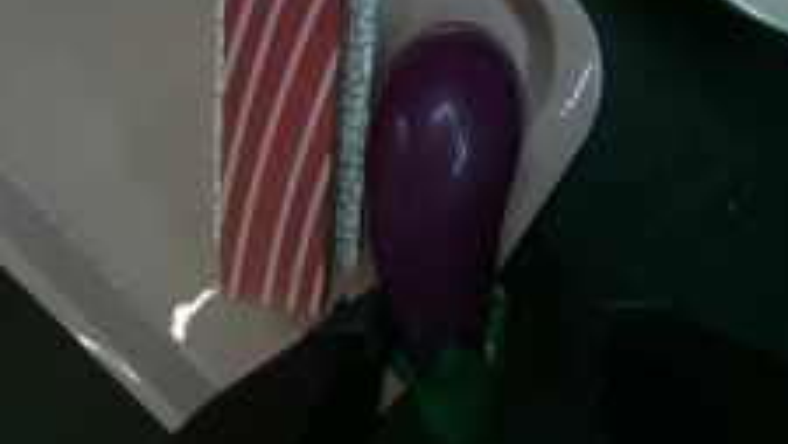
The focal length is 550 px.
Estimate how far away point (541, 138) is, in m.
0.15
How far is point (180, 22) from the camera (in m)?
0.16
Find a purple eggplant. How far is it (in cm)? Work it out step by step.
Pixel: (450, 152)
Endpoints: (365, 191), (501, 208)
Size in the image = sqrt((501 - 365)^2 + (208 - 191)^2) = 137 px
True size ≈ 3.2 cm
Depth = focal length * true size / size in the image = 550 * 3.2 / 137 = 12.8 cm
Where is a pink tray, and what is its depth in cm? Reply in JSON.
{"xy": [145, 215], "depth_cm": 16.9}
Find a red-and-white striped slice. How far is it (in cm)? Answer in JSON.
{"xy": [292, 68], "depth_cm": 12.1}
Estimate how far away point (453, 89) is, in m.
0.12
